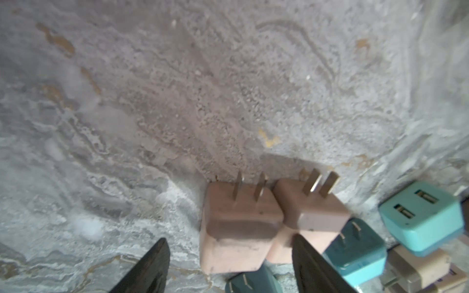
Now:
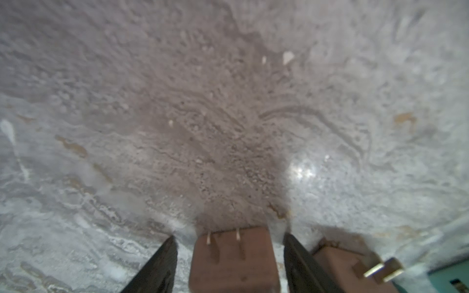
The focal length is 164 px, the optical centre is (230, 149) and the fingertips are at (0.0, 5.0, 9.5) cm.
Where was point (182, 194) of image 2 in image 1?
[177, 114]
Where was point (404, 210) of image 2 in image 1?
[362, 138]
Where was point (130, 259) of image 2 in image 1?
[110, 206]
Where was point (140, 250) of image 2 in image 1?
[124, 192]
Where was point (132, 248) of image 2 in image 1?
[115, 188]
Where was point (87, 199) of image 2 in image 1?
[67, 117]
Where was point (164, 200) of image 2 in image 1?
[158, 120]
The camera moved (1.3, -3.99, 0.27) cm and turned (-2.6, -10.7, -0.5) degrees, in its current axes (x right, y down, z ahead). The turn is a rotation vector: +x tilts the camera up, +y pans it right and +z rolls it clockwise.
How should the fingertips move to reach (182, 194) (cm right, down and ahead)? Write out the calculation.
Same point in image 1: (177, 114)
Lens distortion: small
Without the rotation = (177, 114) rotated by (2.6, 10.7, 0.5) degrees = (209, 107)
Disparity in y = 107 - 194 = -87 px
Pixels from centre = 107 - 149 = -42 px
Depth = (focal length * move down - pixels from centre * move ahead) / disparity = (164 * (-3.99) - (-42) * 0.27) / (-87) = (-654.36 - (-11.34)) / (-87) = -643.02 / (-87) = 7.4 cm
Right of the camera = (x - centre x) * depth / focal length = (182 - 230) * 7.4 / 164 = -2.2 cm
Down from the camera = (y - centre y) * depth / focal length = (194 - 149) * 7.4 / 164 = 2.0 cm
From the fingertips = (right, down, depth) - fingertips = (-2.2, 2.0, 7.4) - (0.0, 5.0, 9.5) = (-2.2, -3.0, -2.1) cm
Would closing now pinch that exact spot? no
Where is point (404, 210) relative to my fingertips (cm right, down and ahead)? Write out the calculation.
Same point in image 1: (362, 138)
Lens distortion: small
Without the rotation = (362, 138) rotated by (2.6, 10.7, 0.5) degrees = (423, 129)
Disparity in y = 129 - 210 = -81 px
Pixels from centre = 129 - 149 = -20 px
Depth = (focal length * move down - pixels from centre * move ahead) / disparity = (164 * (-3.99) - (-20) * 0.27) / (-81) = (-654.36 - (-5.4)) / (-81) = -648.96 / (-81) = 8.0 cm
Right of the camera: about 8.5 cm
Down from the camera: about 2.8 cm
From the fingertips = (right, down, depth) - fingertips = (8.5, 2.8, 8.0) - (0.0, 5.0, 9.5) = (8.5, -2.2, -1.5) cm
Would closing now pinch that exact spot? no
